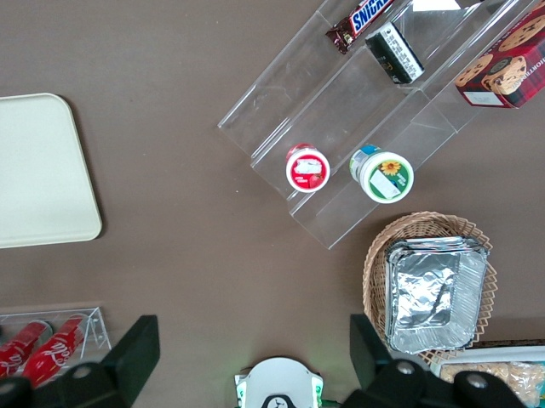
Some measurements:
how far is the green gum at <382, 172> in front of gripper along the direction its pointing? approximately 207 mm
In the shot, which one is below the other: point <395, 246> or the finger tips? the finger tips
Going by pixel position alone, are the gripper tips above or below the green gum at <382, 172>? below
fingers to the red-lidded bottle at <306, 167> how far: approximately 278 mm
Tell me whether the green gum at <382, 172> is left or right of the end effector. right
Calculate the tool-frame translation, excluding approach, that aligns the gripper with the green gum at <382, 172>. 123 mm to the right, 61 mm up
